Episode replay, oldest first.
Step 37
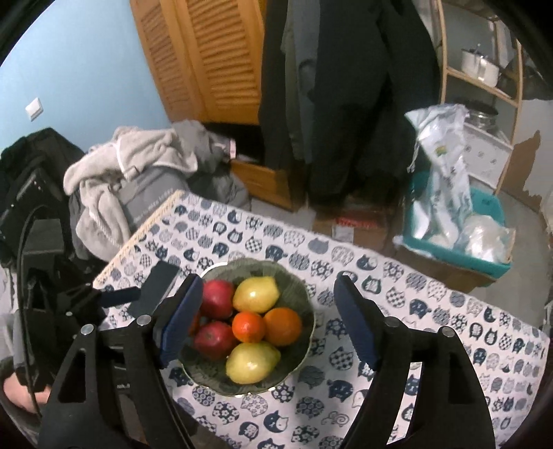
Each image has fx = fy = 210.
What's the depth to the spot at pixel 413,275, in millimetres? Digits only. 310
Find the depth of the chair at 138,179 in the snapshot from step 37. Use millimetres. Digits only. 519
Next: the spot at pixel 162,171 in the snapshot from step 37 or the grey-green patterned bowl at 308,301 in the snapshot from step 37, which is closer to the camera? grey-green patterned bowl at 308,301 in the snapshot from step 37
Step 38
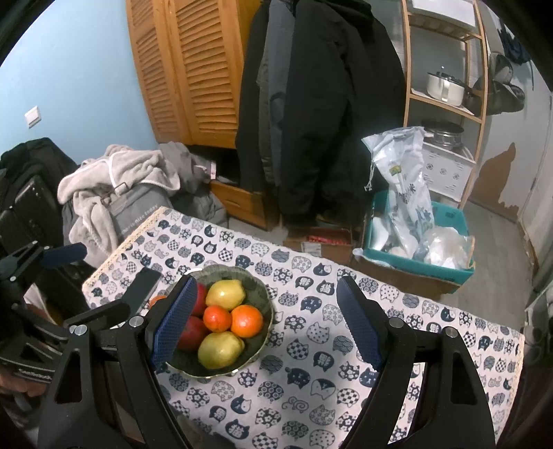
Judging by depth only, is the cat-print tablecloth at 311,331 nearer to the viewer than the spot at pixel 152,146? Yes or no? yes
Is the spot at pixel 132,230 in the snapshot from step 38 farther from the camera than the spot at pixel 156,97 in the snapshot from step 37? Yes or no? no
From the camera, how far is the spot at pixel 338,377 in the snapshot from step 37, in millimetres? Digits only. 238
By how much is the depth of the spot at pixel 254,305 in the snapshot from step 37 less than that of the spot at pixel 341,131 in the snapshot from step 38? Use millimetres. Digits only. 194
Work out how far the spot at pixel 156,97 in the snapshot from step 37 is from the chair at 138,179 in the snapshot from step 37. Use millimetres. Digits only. 753
